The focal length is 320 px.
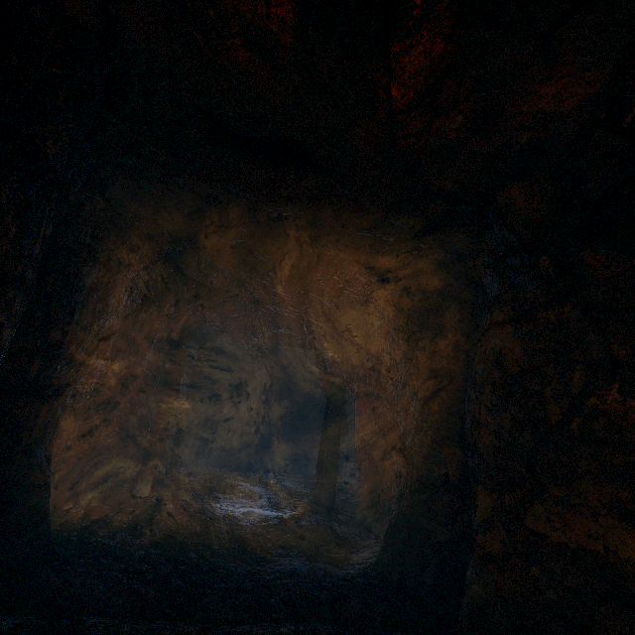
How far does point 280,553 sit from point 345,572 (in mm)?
1098

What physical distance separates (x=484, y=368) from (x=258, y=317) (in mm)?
6605

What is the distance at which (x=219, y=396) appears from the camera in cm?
1263

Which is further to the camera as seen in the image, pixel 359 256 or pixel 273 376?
pixel 273 376

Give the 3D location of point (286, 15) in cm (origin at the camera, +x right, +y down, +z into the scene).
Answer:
(-22, -212, 223)

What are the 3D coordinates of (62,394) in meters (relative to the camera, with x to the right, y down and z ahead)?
(-3.30, 0.99, 4.10)

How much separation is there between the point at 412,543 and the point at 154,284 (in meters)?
6.11

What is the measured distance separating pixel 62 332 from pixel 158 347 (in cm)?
369

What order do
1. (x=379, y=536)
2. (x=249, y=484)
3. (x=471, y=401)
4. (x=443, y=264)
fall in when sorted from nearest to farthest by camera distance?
(x=471, y=401) < (x=443, y=264) < (x=379, y=536) < (x=249, y=484)

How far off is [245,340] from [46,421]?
7.89 metres

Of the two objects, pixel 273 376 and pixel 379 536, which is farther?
pixel 273 376

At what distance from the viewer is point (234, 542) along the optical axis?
190 inches

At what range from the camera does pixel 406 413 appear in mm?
5375

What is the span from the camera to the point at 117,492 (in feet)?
22.1

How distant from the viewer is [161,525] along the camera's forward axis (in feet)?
16.5

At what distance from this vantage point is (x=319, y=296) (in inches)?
271

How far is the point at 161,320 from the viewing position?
6.78m

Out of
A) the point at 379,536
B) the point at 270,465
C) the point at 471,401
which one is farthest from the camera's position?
the point at 270,465

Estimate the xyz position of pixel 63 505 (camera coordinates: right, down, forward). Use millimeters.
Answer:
(-4154, 3081, 5203)

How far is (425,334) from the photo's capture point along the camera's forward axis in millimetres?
5164

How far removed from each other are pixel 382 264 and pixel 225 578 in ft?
15.5

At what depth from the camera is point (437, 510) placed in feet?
13.3

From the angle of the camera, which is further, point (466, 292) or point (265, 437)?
point (265, 437)
